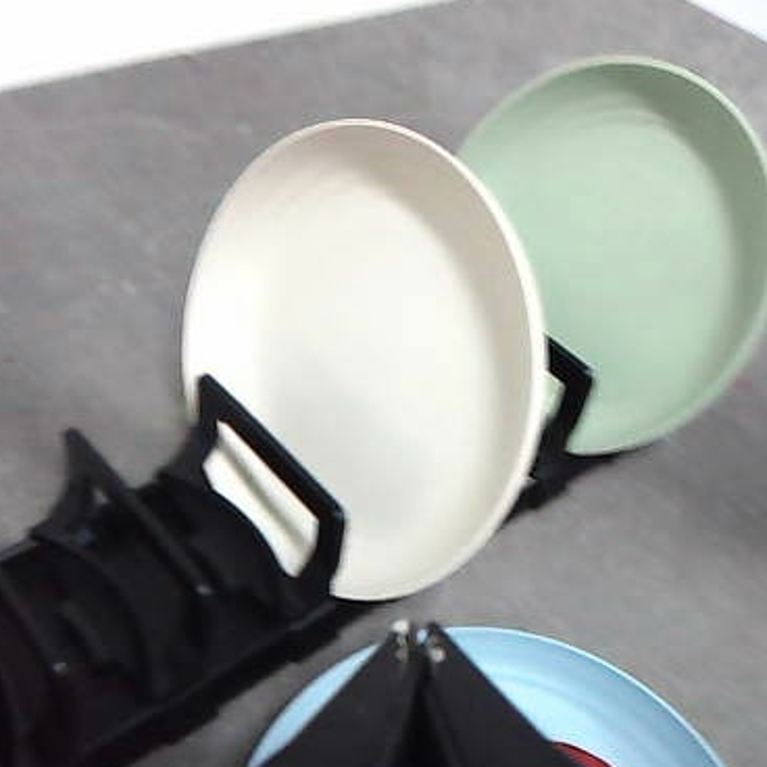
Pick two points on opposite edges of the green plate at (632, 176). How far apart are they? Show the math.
Actual span ≈ 19.7 cm
Edge pixels: (580, 64), (707, 405)
Span in pixels = √((707 − 580)² + (405 − 64)²) = 364 px
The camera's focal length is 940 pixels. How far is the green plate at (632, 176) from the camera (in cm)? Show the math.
Distance from the camera = focal length × actual span / span in pixels = 940 × 19.7 / 364 = 50.9 cm
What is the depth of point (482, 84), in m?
0.874
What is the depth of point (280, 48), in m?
0.871
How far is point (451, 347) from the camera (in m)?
0.403
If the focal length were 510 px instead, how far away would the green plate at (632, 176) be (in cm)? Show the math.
Distance from the camera = focal length × actual span / span in pixels = 510 × 19.7 / 364 = 27.6 cm
